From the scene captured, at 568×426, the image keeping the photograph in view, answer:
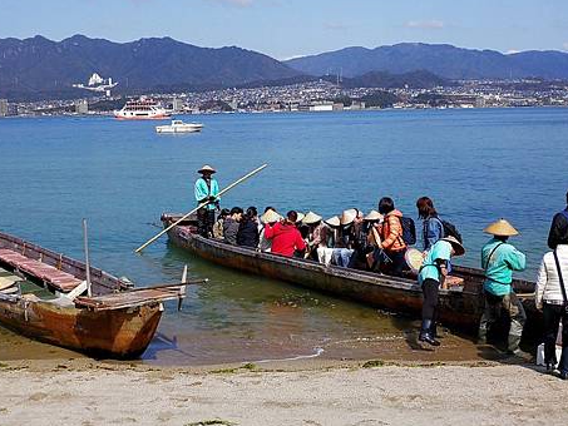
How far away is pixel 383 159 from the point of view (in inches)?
2278

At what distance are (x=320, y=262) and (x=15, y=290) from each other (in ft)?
18.3

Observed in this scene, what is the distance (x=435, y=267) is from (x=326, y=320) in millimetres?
3060

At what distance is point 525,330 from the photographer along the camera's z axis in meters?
10.4

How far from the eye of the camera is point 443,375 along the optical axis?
355 inches

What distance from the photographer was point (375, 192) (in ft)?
126

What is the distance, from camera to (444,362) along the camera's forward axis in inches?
400

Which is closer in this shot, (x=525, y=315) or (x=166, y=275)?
(x=525, y=315)

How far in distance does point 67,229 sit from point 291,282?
47.6 ft

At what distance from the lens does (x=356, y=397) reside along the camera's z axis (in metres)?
8.07

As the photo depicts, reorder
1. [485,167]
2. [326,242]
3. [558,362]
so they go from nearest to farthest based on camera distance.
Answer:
[558,362], [326,242], [485,167]

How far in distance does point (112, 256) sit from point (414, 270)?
10.8m

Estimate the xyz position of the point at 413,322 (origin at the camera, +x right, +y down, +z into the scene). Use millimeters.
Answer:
(2068, 1759, 12611)

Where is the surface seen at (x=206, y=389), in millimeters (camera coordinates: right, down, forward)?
(-865, 1960, 8672)

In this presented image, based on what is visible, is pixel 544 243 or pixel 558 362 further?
pixel 544 243

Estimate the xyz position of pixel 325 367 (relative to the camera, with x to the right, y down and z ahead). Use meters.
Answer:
(0.54, 2.01, 10.17)

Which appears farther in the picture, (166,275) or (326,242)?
(166,275)

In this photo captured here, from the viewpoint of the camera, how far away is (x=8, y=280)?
46.6 ft

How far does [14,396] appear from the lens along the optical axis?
8460 mm

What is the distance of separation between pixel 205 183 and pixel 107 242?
6.69 meters

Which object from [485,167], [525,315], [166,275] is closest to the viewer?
[525,315]

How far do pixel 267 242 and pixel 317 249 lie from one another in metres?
1.42

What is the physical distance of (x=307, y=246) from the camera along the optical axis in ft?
52.8
